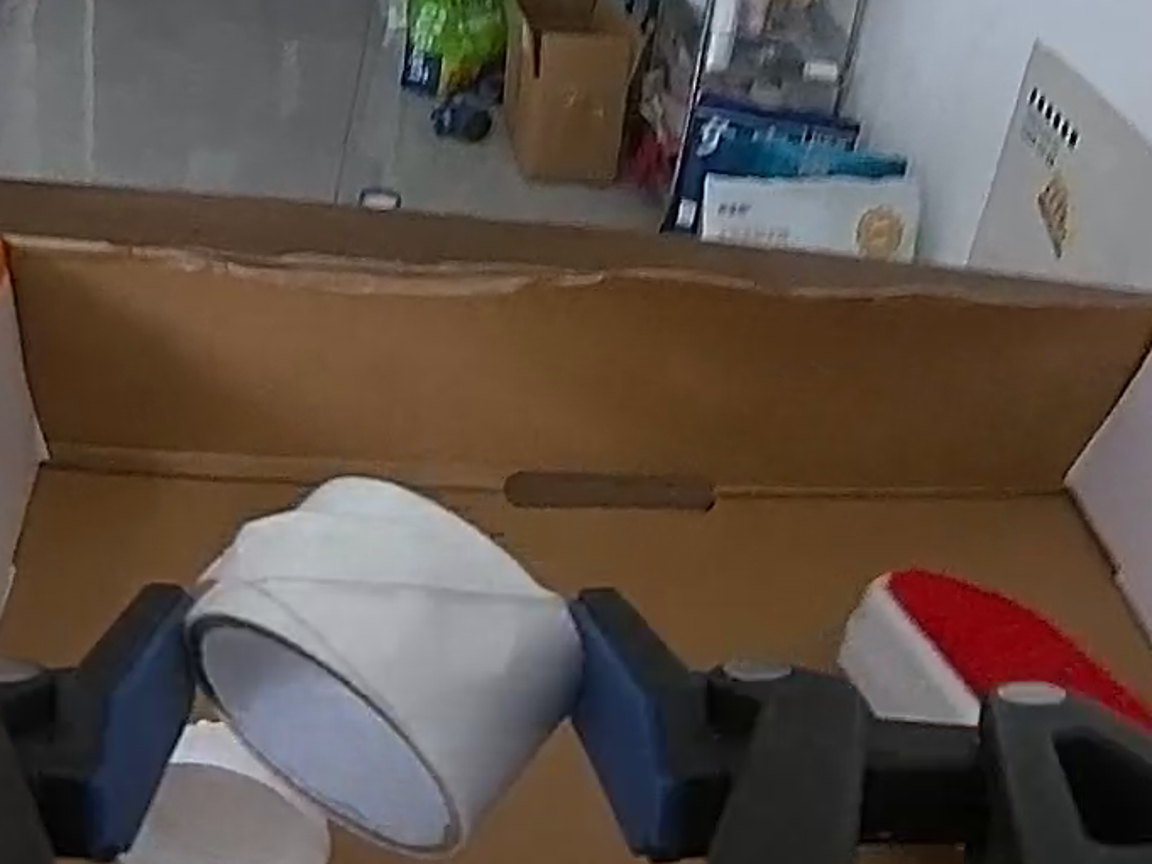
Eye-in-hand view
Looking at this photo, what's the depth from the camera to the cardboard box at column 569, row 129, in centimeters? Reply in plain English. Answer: Along the camera's viewing axis, the cardboard box at column 569, row 129 is 215.2 cm out.
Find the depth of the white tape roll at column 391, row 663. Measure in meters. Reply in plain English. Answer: The white tape roll at column 391, row 663 lies at roughly 0.128 m from the camera.
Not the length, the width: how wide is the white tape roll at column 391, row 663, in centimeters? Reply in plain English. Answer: For the white tape roll at column 391, row 663, the width is 4.1 cm.
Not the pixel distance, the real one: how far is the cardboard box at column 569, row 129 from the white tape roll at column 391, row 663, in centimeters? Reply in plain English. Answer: The real-world distance between the cardboard box at column 569, row 129 and the white tape roll at column 391, row 663 is approximately 207.7 cm.
